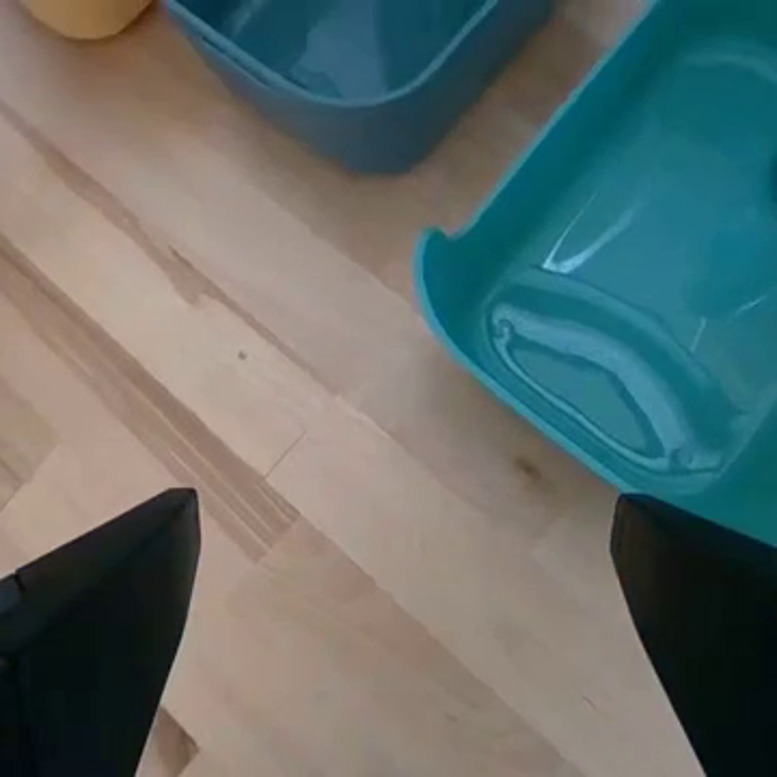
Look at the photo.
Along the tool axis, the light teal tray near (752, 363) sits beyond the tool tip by 6 inches.
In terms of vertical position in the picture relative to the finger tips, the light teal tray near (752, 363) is further up.
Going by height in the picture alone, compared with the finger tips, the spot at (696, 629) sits lower.
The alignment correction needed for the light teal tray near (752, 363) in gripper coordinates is 6 inches to the right and 1 inch down.
